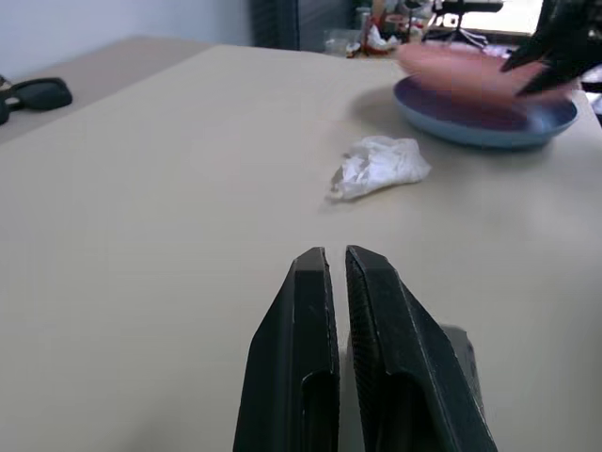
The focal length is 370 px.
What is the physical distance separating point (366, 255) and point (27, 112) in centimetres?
53.4

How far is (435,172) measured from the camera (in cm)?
33.2

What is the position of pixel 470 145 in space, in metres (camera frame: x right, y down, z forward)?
(0.168, -0.082, 0.368)

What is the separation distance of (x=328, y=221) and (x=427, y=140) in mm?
168

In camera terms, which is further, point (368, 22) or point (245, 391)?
point (368, 22)

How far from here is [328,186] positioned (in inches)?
12.43

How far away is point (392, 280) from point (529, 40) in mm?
358

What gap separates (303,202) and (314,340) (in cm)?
23.9

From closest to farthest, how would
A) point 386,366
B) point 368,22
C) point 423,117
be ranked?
point 386,366
point 423,117
point 368,22

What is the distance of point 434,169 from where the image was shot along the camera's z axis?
1.099 feet

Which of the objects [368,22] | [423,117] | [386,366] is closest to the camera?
[386,366]

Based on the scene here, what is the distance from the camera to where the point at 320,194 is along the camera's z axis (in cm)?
30.7

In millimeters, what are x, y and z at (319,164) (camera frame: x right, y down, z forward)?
(16, -58, 343)

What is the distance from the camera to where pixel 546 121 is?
37.4 centimetres

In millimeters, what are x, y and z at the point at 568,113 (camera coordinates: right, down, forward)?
(267, -114, 367)

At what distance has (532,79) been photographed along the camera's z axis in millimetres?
329

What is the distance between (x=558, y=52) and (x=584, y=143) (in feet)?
0.353

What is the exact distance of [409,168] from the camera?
0.322 metres

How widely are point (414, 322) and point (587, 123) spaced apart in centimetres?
46.2

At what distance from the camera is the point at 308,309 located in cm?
6.9

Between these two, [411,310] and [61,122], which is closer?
[411,310]

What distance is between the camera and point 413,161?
331 millimetres

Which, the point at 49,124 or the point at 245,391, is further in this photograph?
the point at 49,124
